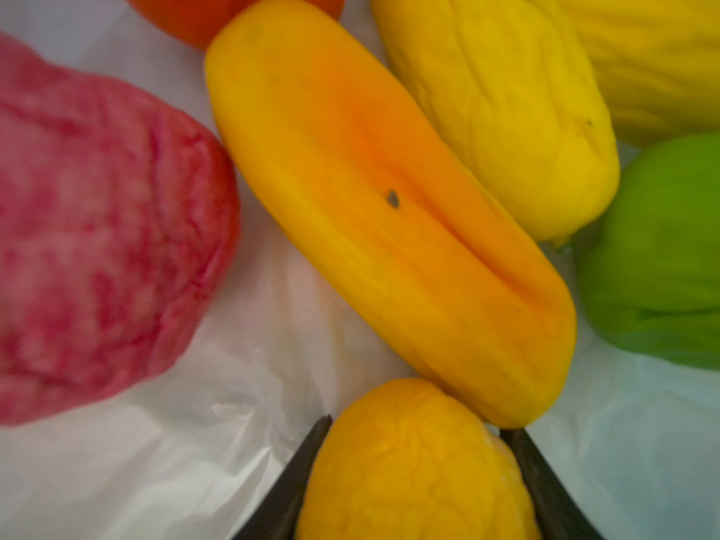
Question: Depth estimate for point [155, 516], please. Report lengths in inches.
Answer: around 4 inches

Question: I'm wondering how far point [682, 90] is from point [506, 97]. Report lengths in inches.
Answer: around 2 inches

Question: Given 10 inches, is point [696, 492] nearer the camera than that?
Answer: yes

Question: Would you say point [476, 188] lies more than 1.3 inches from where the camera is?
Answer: yes

